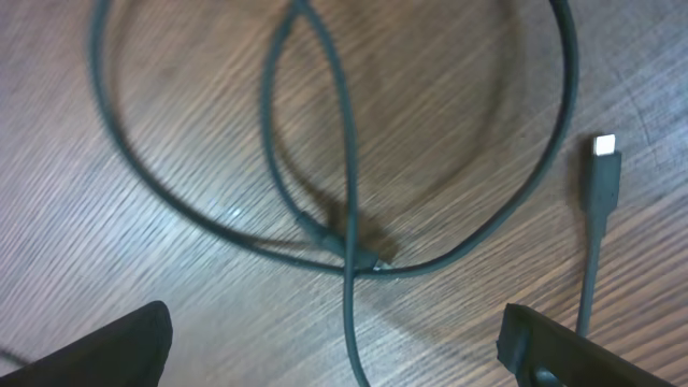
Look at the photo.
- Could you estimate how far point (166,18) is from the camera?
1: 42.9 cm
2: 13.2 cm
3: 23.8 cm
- 2: 13.2 cm
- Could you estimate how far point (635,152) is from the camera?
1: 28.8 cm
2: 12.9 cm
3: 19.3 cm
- 2: 12.9 cm
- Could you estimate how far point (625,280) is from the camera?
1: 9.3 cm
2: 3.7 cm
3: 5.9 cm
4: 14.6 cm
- 4: 14.6 cm
